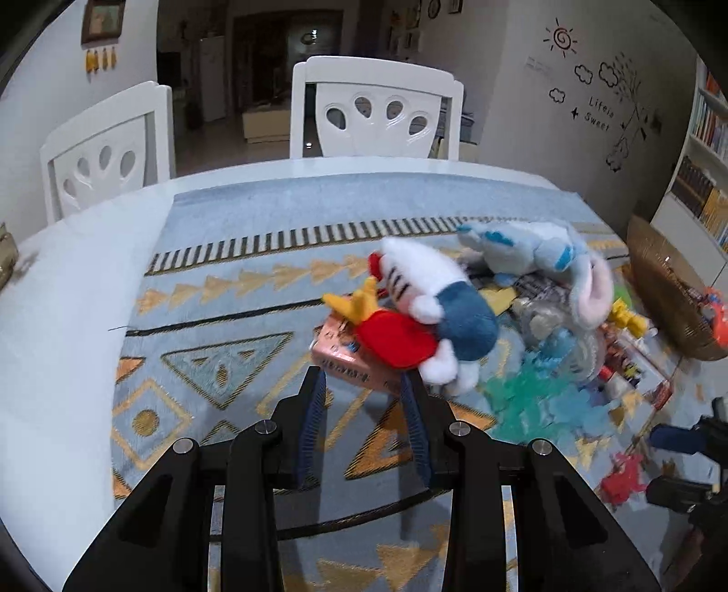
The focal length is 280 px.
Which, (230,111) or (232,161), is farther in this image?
(230,111)

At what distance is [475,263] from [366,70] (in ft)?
1.610

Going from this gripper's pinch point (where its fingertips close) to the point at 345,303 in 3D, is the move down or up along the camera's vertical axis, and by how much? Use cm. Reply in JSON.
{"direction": "up", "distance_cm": 3.5}

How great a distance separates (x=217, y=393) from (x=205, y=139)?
3882 mm

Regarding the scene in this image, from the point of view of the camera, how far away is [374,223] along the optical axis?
246 millimetres

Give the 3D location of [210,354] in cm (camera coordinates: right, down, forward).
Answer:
(-8.7, 2.9, 14.5)

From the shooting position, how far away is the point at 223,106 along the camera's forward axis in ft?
10.916

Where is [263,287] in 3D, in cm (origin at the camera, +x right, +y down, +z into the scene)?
(-6.6, -1.1, 18.3)

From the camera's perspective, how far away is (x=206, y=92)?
2.985 m

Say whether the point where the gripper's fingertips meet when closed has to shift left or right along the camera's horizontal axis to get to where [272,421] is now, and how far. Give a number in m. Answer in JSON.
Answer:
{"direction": "left", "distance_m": 0.027}

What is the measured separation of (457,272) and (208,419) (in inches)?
5.75

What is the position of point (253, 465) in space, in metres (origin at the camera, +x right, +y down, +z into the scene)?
(-0.028, 0.041, 0.060)

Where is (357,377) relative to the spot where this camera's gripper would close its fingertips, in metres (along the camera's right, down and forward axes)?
(-0.001, 0.000, 0.001)

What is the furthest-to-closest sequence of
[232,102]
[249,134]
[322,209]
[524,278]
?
[232,102] → [249,134] → [322,209] → [524,278]

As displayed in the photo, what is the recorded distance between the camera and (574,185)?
1.903m

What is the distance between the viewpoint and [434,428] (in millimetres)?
78

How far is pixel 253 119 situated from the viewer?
2351 mm

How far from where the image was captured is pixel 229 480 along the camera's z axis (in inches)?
2.10

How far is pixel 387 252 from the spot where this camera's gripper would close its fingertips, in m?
0.064

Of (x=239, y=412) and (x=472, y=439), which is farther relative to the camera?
(x=239, y=412)

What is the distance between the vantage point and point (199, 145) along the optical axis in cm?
255.5

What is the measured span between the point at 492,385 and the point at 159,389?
0.194 meters

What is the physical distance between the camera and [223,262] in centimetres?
19.6

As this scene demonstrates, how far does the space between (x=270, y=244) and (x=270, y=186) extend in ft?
0.344

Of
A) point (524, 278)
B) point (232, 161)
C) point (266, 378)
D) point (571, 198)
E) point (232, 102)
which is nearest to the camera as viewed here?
point (266, 378)

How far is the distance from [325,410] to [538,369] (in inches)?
4.86

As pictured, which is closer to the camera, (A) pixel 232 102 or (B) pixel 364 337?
(B) pixel 364 337
